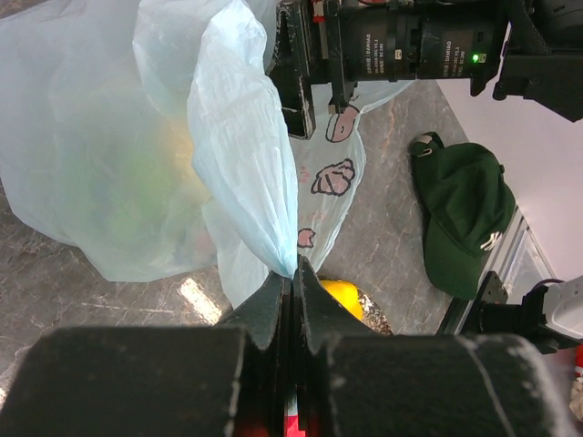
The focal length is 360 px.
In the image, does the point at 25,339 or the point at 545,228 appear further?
the point at 545,228

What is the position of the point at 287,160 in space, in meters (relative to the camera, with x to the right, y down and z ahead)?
(-0.004, -0.024, 0.143)

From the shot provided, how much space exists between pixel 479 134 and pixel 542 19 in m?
0.551

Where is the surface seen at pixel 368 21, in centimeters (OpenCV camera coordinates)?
(5.3, -14.5, 25.9)

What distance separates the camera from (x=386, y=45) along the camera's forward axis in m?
0.260

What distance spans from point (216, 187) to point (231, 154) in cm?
1.5

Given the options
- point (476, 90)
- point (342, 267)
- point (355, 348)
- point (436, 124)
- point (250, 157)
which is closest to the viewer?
point (355, 348)

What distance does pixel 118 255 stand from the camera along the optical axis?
12.45 inches

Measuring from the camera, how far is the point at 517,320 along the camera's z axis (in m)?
0.550

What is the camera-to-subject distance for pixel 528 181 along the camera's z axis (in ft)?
2.424

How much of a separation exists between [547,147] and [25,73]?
0.805 metres

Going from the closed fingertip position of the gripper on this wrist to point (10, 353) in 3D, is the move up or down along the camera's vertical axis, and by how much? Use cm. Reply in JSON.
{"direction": "down", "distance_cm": 8.1}

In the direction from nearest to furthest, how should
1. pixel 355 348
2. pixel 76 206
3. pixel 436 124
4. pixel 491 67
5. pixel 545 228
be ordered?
pixel 355 348 → pixel 491 67 → pixel 76 206 → pixel 436 124 → pixel 545 228

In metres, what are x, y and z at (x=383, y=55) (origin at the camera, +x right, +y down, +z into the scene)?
(0.064, -0.123, 0.264)

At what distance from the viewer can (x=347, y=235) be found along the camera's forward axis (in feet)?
1.571

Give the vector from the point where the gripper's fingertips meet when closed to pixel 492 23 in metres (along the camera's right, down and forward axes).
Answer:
(0.132, -0.150, 0.086)

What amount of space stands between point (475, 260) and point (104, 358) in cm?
62.0

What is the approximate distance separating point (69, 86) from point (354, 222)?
0.354 m

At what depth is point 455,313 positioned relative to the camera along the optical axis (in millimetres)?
591

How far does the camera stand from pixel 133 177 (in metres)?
0.324

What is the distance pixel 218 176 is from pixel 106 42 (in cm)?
26.7

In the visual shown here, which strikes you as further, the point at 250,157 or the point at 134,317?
the point at 134,317

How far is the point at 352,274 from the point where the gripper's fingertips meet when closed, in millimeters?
336

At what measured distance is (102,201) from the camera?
0.315m

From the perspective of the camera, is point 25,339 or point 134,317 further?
point 134,317

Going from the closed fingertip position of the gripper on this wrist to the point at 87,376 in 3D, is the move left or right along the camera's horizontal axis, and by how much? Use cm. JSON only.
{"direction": "left", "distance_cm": 1.7}

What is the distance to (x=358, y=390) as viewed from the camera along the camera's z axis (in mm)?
31
